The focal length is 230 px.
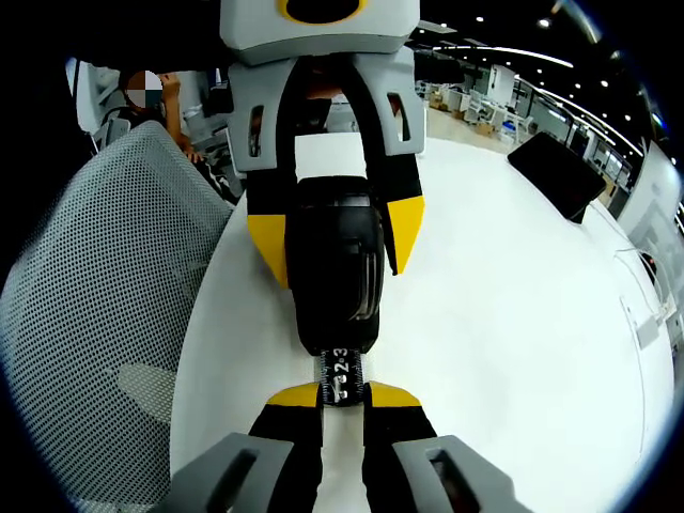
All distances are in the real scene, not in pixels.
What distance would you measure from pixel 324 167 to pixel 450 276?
0.247 metres

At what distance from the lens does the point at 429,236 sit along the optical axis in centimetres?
20.1

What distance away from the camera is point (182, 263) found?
0.604 feet

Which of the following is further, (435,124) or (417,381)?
(435,124)

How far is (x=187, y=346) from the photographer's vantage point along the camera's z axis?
135 mm

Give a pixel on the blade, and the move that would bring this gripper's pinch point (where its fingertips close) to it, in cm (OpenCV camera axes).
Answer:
[339,373], offset (-0.7, -0.5, -1.0)

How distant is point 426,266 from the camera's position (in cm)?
18.0

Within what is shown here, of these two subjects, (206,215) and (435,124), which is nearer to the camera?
(206,215)

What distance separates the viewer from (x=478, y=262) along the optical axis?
0.184 m

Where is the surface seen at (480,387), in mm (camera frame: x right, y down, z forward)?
(92, 79, 118)

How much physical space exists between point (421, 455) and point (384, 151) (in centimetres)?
12.5

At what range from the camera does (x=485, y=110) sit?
8.472ft

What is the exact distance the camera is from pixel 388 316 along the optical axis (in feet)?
0.505

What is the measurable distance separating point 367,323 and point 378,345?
1.35 inches

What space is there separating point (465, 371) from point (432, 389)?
28 mm

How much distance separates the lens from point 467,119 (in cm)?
297.6

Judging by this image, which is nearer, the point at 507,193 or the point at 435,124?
the point at 507,193

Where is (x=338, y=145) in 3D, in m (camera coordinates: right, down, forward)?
(-0.012, -0.234, 0.380)
